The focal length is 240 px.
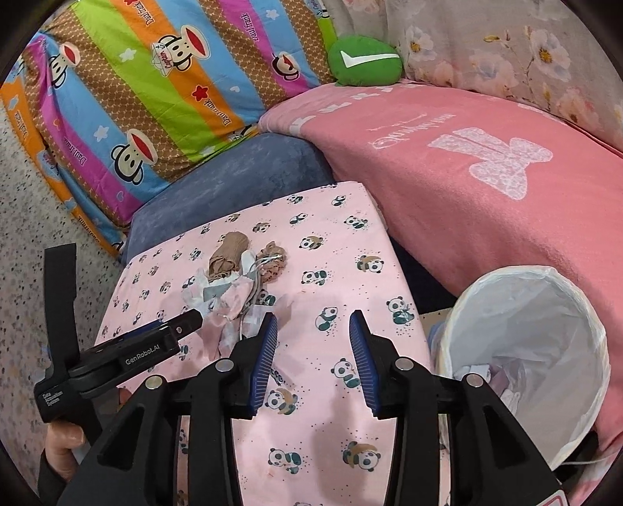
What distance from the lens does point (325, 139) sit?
58.1 centimetres

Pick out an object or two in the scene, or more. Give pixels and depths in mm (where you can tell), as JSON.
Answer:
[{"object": "green round pillow", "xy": [364, 60], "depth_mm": 790}, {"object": "pink blanket-covered sofa", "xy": [487, 175], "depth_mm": 287}, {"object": "white-lined trash bin", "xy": [537, 350]}, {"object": "striped monkey-print pillow", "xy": [156, 78]}]

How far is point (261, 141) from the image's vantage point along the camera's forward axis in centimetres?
82.8

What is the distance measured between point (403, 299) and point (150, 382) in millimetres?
254

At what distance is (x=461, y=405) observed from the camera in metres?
0.061

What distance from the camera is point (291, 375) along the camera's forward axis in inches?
9.45

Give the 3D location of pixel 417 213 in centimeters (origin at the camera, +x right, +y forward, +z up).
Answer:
(19.7, 41.7, 9.1)

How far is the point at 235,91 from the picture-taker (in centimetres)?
75.2

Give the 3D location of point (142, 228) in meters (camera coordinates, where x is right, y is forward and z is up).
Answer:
(-0.565, 0.650, 0.113)

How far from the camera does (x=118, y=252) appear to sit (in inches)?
32.05

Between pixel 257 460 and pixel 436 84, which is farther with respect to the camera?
pixel 436 84

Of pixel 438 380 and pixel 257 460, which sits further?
pixel 257 460

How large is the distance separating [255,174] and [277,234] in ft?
1.191

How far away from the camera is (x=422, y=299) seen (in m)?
0.523

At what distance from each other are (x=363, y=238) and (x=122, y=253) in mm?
1038

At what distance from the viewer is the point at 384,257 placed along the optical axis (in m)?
0.307

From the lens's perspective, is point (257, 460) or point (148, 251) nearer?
point (257, 460)

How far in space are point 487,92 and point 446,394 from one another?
1.038 m
